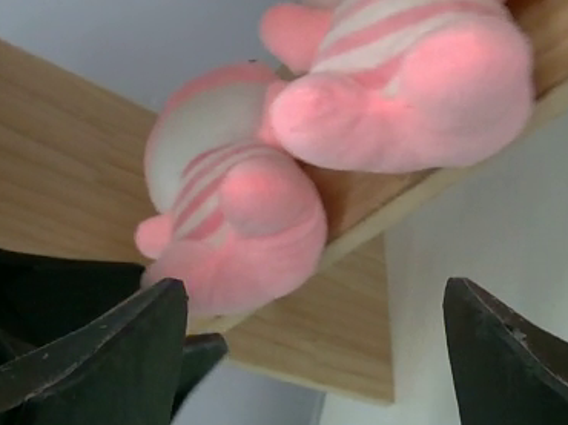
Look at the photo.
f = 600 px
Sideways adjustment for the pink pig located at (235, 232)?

That's 1.7 in to the left.

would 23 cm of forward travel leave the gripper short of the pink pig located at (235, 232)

No.

